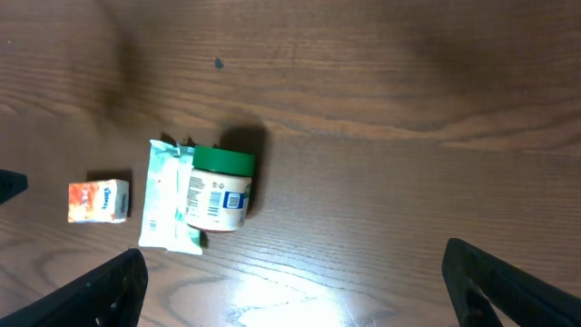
Query: After swapping the positions of the jar and the orange Kleenex tissue pack in an editor, which side of the orange Kleenex tissue pack is the jar on, right or left?
Result: Left
Query: Someone faces the lens and wants the orange Kleenex tissue pack. Starting from the jar, which way should they reach, their right or left?
Result: Right
